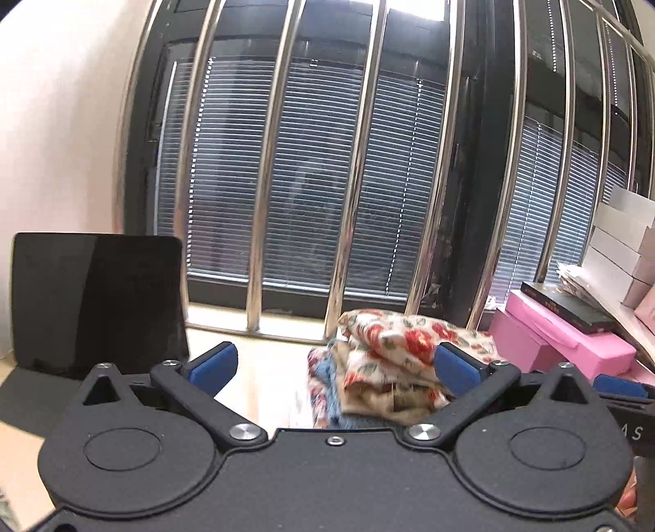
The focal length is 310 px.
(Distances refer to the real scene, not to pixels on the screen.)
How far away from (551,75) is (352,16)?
0.40 m

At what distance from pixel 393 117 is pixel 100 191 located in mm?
571

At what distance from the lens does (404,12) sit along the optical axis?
35.6 centimetres

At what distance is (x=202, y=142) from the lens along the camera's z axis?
0.44 meters

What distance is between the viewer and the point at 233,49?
390mm

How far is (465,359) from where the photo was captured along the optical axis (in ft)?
0.36

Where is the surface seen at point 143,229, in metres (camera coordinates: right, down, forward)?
(-0.360, -0.074, 0.484)

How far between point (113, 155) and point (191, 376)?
1.950 ft

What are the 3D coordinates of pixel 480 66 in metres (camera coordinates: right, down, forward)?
(0.249, -0.351, 0.400)

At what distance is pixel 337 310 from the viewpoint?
481mm

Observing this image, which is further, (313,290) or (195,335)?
(313,290)

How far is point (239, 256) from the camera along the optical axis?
51.5 centimetres

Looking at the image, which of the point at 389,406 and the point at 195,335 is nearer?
the point at 389,406

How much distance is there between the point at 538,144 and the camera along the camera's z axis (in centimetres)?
47.1

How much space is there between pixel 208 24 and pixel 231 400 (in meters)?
0.55

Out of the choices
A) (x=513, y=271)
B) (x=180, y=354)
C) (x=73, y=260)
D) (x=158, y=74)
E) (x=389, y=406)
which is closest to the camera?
(x=389, y=406)

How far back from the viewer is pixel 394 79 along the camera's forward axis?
43.1cm

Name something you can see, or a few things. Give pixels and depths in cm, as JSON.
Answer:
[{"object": "tabletop", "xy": [262, 368], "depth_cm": 40.4}]
